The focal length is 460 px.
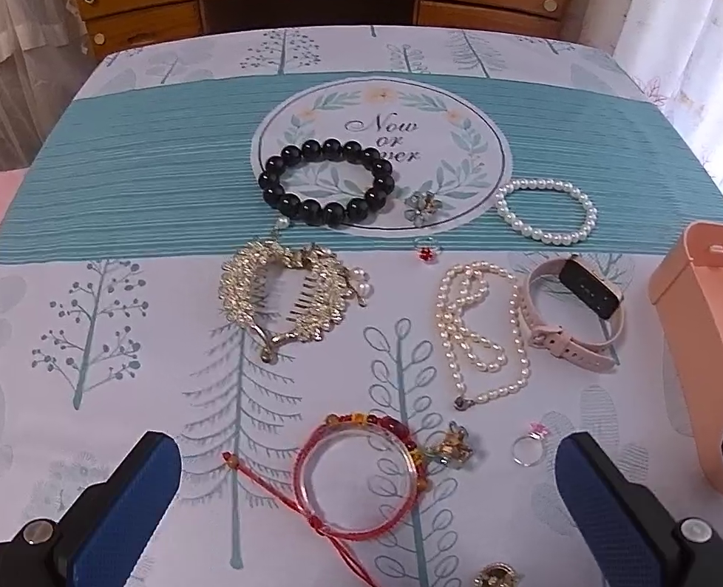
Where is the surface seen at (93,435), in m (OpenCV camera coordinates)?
(-0.146, 0.077, 0.208)

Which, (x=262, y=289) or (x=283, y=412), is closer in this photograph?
(x=283, y=412)

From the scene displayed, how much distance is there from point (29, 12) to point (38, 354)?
1.089m

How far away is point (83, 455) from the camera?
0.201 metres

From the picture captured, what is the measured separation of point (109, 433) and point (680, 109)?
0.741 meters

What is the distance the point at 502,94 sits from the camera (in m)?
0.394

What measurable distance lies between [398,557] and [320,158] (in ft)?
0.885

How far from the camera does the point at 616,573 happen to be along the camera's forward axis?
70 mm

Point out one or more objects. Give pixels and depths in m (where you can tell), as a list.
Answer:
- red bracelet (358, 477)
- tablecloth (100, 307): 0.254 m

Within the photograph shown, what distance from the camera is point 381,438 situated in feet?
0.704

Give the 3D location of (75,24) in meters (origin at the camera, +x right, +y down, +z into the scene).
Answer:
(-0.763, -0.714, 0.870)

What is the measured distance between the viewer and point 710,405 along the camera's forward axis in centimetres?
19.8

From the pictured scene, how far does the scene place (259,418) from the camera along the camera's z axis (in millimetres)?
219

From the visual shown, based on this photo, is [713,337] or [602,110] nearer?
[713,337]

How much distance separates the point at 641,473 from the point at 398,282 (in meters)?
0.180

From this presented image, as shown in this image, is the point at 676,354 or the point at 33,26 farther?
the point at 33,26

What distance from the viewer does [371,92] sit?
385 mm

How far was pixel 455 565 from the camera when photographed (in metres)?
0.179
